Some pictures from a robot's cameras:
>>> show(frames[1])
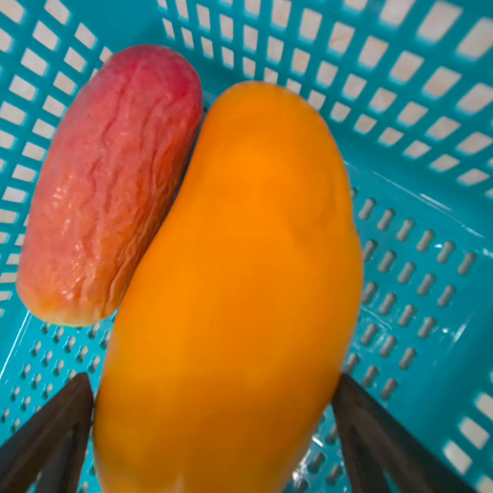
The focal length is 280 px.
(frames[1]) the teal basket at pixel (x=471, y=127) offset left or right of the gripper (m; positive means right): 0.09
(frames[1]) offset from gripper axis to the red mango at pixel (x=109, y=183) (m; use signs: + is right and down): (-0.04, -0.06)
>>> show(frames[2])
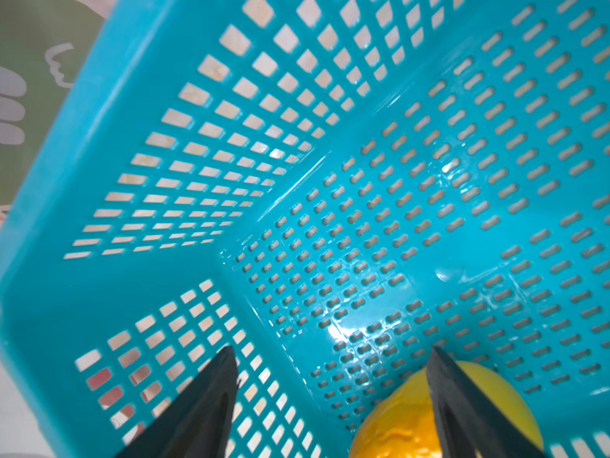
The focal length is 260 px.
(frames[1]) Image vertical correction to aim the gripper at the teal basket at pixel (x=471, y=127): up
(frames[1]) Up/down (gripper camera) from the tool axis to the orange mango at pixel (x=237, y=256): up
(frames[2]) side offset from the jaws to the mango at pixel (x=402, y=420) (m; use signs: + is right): 0.03
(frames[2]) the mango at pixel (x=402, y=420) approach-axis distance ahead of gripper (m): 0.01
